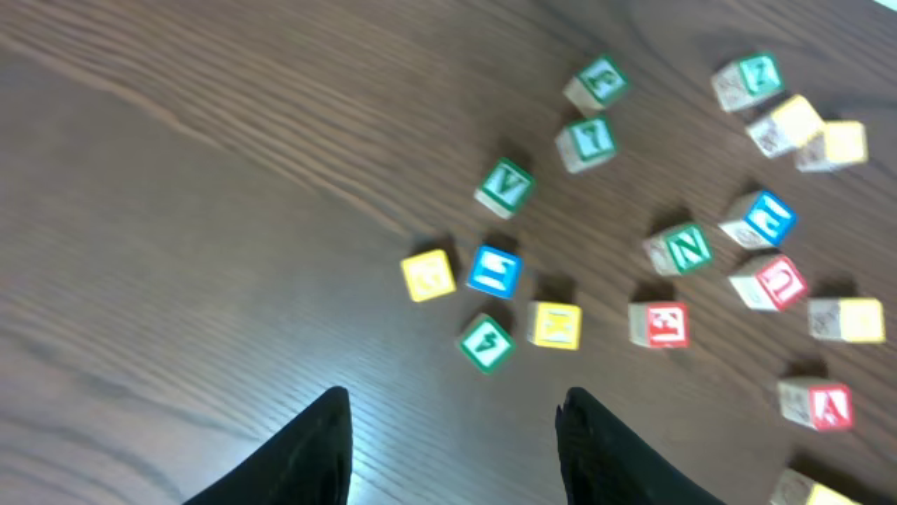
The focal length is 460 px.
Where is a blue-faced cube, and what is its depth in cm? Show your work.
Pixel: (494, 270)
Endpoints: (473, 265), (517, 279)
Size in the image = sqrt((517 - 473)^2 + (279 - 265)^2) = 46 px
Real size ≈ 3.2 cm
Distance from the camera = focal length * real size / size in the image = 460 * 3.2 / 46 = 32.0 cm
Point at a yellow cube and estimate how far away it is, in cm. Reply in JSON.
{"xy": [426, 274], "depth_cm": 31.8}
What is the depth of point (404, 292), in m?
0.345
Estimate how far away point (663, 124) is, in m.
0.365
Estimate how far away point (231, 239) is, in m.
0.343
